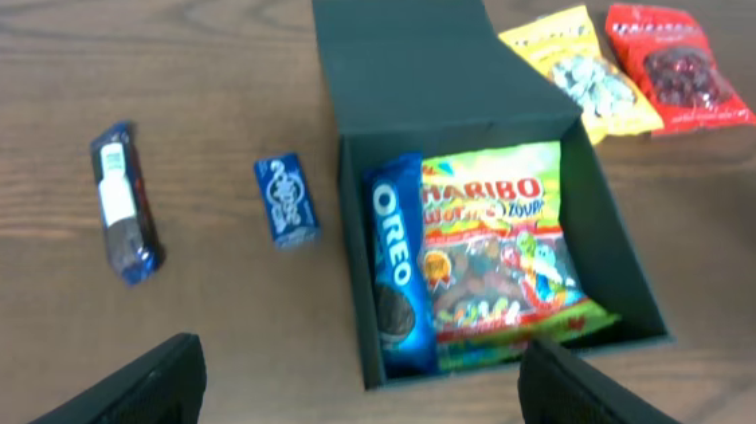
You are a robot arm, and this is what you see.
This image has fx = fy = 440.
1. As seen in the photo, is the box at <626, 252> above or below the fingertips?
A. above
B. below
A
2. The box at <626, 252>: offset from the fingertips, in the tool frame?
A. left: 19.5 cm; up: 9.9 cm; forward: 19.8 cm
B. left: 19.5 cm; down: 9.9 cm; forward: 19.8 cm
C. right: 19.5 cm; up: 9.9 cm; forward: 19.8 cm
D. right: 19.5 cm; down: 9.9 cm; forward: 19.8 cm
D
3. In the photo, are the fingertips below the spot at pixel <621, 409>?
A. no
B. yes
A
